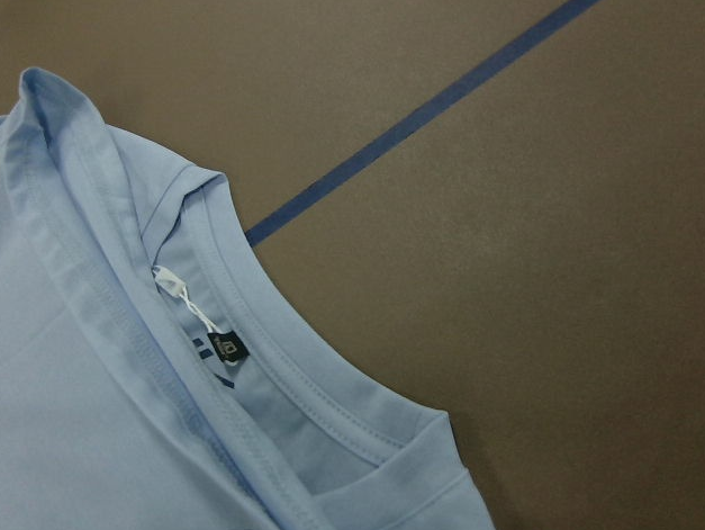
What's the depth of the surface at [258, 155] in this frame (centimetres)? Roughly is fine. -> 27 cm
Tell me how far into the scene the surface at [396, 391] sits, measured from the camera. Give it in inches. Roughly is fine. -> 8 in
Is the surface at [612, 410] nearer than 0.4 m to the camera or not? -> yes
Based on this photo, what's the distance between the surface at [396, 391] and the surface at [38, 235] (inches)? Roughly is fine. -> 8 in
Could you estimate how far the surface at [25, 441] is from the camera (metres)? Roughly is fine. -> 0.24 m
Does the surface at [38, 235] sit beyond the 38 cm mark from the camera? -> no
